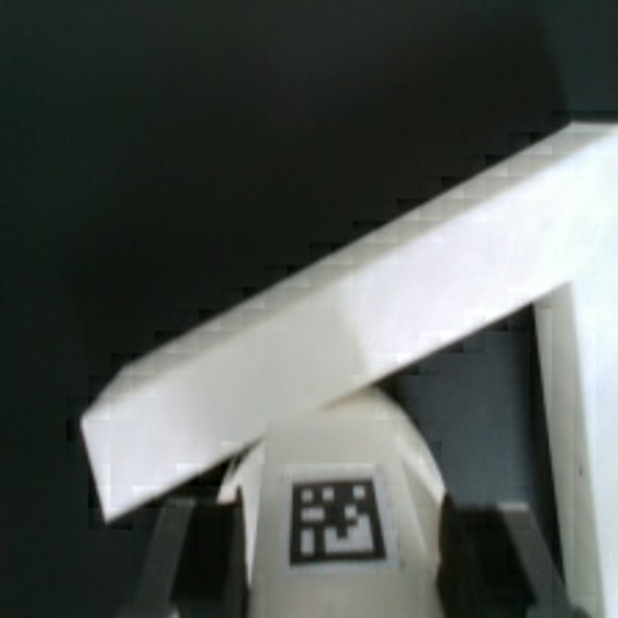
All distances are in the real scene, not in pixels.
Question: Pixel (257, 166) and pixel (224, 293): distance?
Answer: Approx. 29 mm.

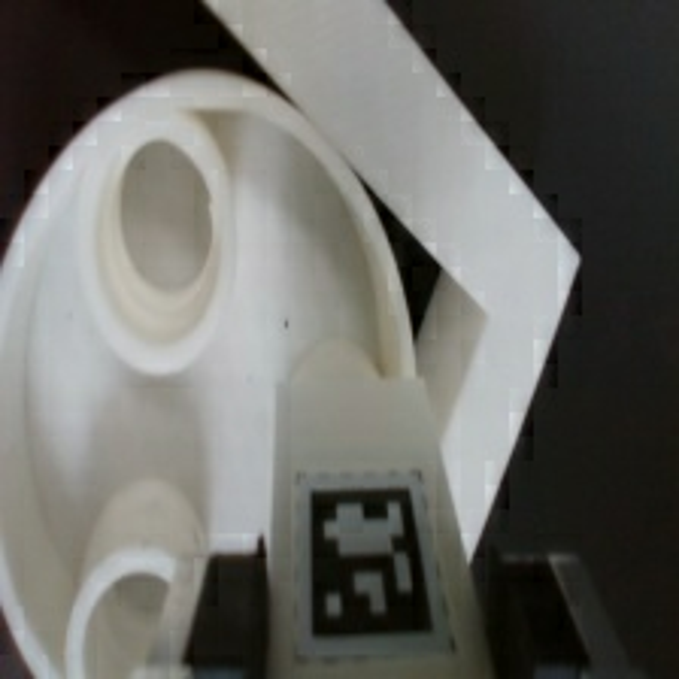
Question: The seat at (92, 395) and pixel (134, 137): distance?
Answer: Approx. 47 mm.

